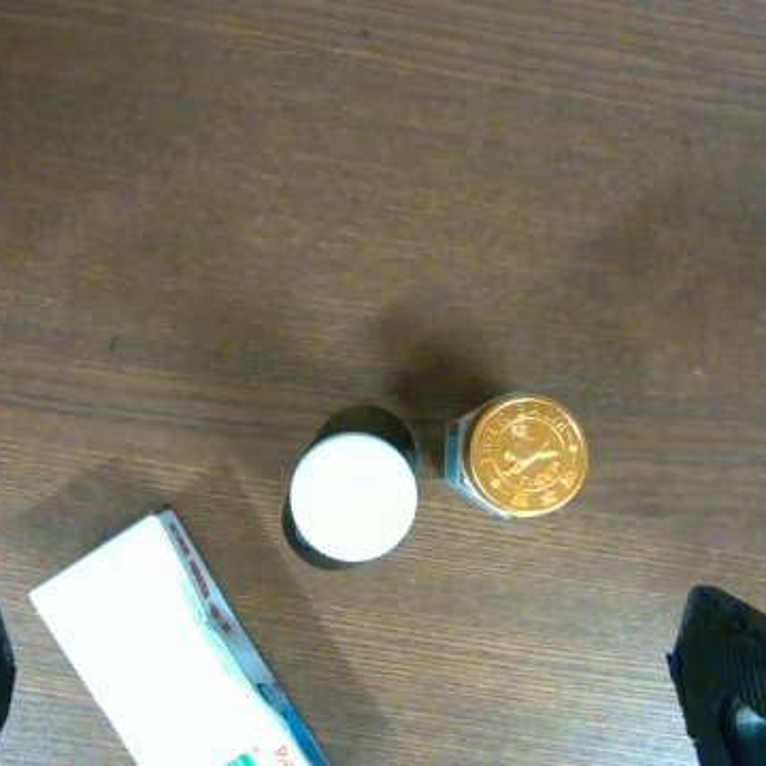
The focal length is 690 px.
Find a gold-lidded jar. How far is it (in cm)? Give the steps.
Position in the image: (513, 443)
Opposite edges: (517, 394), (517, 518)
Size in pixels = 518 − 394 = 124 px
Real size ≈ 3.9 cm
Depth = focal length × real size / size in pixels = 690 × 3.9 / 124 = 21.7 cm
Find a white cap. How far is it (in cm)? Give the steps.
Position in the image: (354, 481)
Opposite edges: (353, 433), (353, 562)
Size in pixels = 562 − 433 = 129 px
Real size ≈ 3.2 cm
Depth = focal length × real size / size in pixels = 690 × 3.2 / 129 = 17.1 cm
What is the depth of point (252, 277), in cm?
28.1
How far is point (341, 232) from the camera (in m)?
0.28
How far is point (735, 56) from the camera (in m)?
0.29
